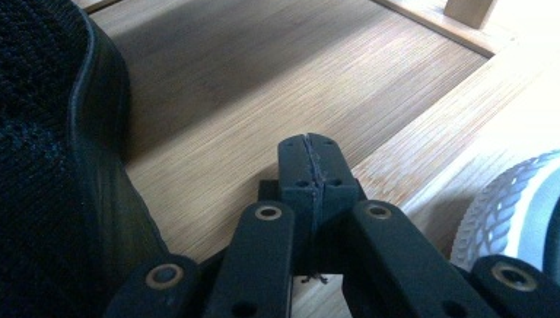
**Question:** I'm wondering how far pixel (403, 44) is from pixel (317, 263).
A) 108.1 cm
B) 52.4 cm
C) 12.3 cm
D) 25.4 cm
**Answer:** C)

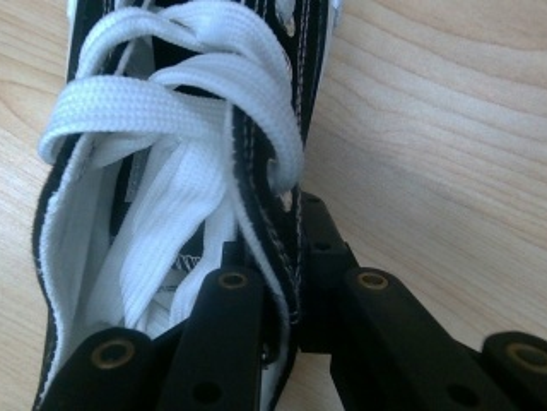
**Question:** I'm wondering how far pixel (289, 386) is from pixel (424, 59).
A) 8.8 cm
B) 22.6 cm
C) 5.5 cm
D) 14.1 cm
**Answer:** D)

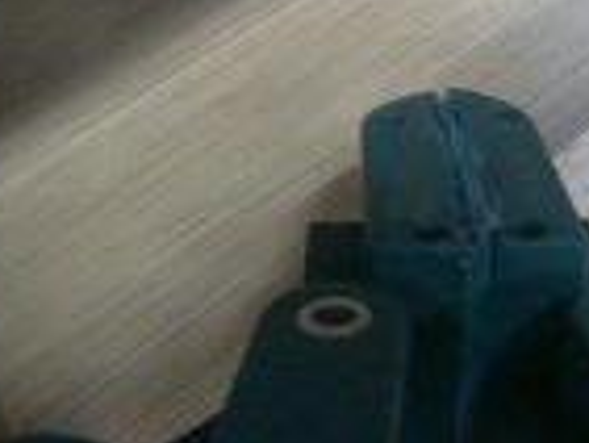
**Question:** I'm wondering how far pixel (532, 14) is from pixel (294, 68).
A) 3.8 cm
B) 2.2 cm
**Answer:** A)

